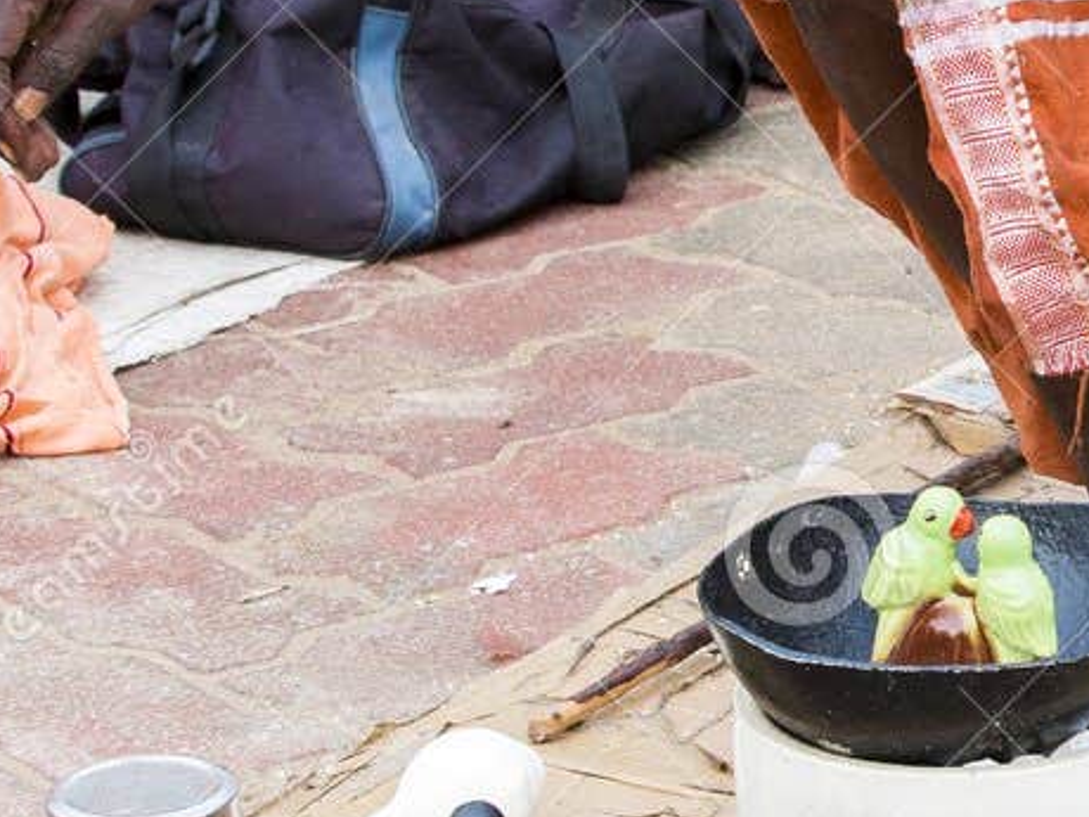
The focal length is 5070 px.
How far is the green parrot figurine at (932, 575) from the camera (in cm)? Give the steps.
Endpoints: (927, 488), (927, 665)
Actual span ≈ 12.3 cm
Span in the image = 665 - 488 = 177 px
Depth = focal length × actual span / span in the image = 5070 × 12.3 / 177 = 352.3 cm
